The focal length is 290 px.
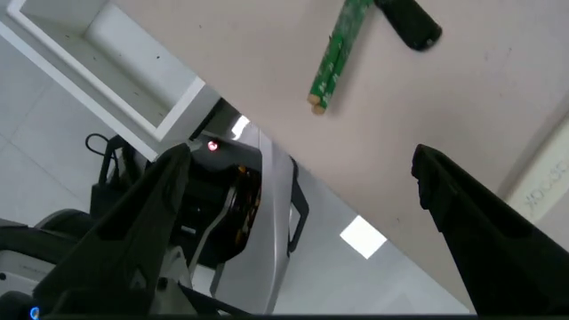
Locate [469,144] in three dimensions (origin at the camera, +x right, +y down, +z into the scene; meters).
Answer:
(0.130, -0.012, 0.202)

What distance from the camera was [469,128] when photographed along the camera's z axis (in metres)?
0.20

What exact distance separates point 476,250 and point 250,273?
0.84 meters

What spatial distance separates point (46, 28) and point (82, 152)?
74.7 cm

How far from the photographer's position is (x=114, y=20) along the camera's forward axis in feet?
1.89

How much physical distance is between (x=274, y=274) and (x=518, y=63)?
78.1 cm

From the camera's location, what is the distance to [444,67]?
7.62 inches

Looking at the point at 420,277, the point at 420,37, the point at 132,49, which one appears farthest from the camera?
the point at 420,277

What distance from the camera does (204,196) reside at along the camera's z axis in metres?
0.80

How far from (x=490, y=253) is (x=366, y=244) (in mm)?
986

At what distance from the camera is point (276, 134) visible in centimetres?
20.2

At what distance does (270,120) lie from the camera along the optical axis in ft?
0.66

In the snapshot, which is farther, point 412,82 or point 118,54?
point 118,54

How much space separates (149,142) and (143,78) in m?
0.20

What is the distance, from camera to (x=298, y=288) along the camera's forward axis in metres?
1.11

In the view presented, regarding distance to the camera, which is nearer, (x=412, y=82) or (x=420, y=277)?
(x=412, y=82)

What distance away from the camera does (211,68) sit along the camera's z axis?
0.640 feet

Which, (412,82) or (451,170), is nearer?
(451,170)

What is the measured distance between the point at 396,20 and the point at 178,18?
0.14 metres

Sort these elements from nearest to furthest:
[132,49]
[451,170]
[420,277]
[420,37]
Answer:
[451,170], [420,37], [132,49], [420,277]

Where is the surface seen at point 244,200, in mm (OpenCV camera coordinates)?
(-108, 107, 799)

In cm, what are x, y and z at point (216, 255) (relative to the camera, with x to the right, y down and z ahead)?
(-20.4, 28.5, 88.3)

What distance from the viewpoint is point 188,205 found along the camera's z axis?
2.642 feet
